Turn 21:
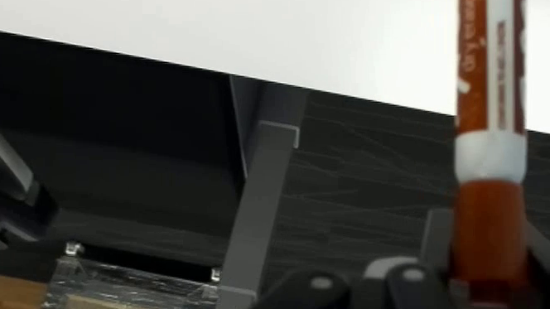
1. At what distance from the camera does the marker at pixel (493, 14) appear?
152 mm
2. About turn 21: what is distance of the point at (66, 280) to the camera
3423 mm
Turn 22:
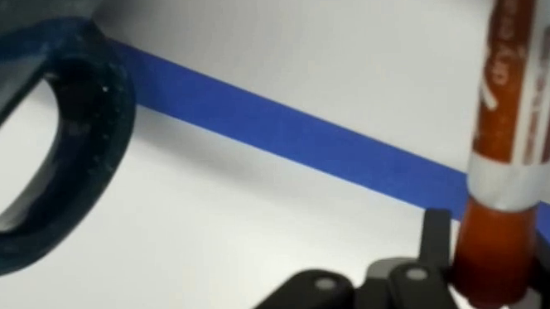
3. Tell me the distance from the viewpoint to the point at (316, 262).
241 mm
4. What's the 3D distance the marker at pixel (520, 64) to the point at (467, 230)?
44 mm
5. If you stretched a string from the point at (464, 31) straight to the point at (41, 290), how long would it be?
260 mm
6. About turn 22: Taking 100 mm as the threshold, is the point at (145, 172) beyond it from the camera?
Yes
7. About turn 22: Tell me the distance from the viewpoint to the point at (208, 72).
181 mm
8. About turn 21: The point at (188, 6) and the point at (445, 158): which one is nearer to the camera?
The point at (188, 6)
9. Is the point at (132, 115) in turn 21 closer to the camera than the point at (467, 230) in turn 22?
No
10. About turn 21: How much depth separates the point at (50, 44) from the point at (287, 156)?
238 mm
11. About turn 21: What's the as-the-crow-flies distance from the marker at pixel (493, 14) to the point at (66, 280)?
3545 mm
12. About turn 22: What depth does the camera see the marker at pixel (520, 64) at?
116 mm
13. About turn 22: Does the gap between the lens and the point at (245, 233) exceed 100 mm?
Yes
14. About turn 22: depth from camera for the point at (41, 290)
324 mm
